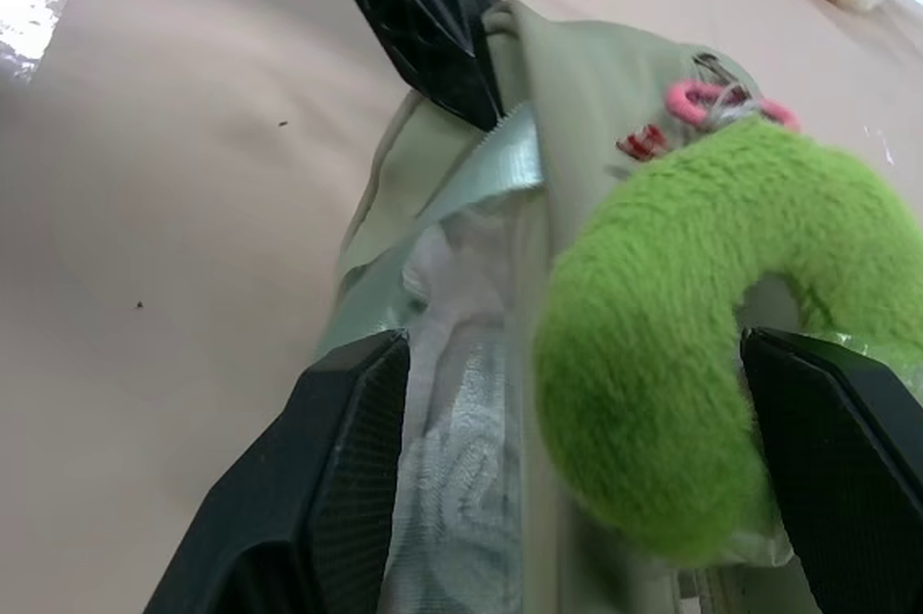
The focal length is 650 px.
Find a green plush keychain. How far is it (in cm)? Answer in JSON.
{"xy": [644, 410], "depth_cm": 8.2}
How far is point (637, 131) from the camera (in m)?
0.114
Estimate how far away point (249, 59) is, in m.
0.280
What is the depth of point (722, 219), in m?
0.088
